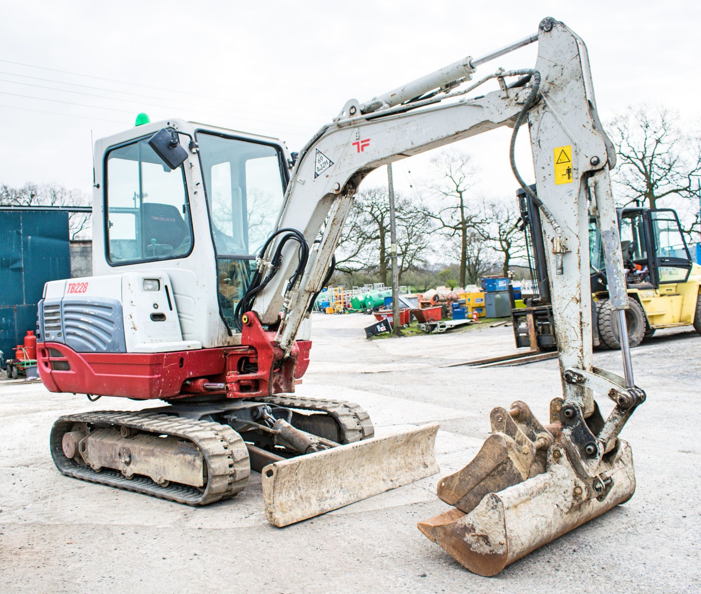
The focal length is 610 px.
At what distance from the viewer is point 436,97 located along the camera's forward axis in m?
4.37

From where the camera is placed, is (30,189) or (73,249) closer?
(73,249)

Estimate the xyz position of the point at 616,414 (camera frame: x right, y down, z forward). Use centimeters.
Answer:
(153, 68, 354)

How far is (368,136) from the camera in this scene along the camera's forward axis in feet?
15.5

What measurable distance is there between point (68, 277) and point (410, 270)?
29.6 meters

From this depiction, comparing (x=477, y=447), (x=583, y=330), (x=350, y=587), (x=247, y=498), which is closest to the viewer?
(x=350, y=587)

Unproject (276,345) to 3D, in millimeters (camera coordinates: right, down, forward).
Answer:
(-607, 402, 5043)

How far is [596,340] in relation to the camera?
12.4 metres

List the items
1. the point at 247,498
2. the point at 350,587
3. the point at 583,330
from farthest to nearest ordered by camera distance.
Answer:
1. the point at 247,498
2. the point at 583,330
3. the point at 350,587

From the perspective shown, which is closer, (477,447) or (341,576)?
(341,576)

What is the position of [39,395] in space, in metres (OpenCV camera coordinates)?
(-5.60, 1.77, 11.04)

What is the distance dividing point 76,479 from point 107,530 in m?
1.57

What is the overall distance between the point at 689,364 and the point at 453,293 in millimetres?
17134

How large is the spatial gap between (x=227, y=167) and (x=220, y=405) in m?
2.13

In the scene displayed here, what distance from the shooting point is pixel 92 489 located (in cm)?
520

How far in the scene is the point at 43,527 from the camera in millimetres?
4285

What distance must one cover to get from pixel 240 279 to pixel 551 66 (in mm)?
2948

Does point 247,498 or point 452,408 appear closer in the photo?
point 247,498

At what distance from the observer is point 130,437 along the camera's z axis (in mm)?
5258

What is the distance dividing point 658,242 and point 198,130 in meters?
11.8

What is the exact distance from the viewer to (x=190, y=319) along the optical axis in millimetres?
5125

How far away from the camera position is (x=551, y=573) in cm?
321

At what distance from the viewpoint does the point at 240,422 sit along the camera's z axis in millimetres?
5383
